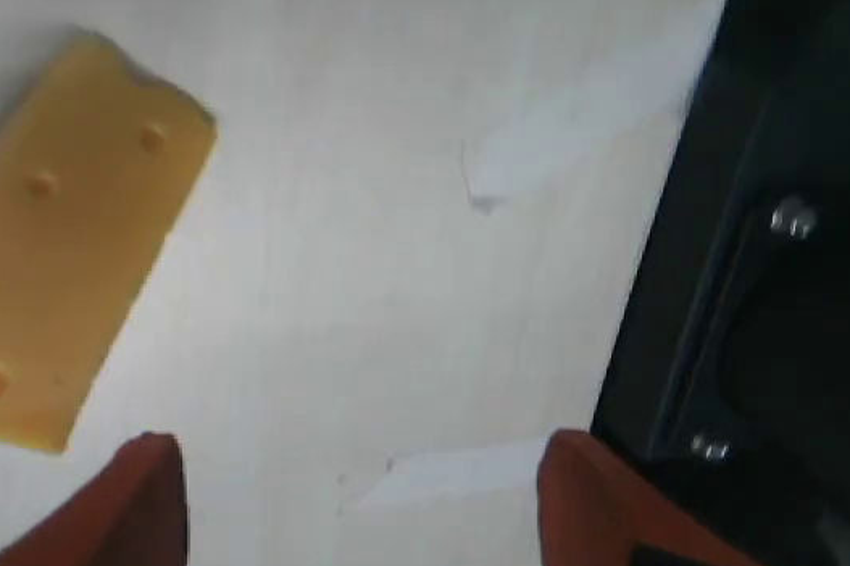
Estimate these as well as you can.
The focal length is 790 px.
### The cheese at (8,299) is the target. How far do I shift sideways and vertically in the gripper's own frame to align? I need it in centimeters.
5.9 centimeters to the left; 2.3 centimeters up

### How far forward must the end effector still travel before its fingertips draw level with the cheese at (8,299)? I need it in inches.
0.9 inches

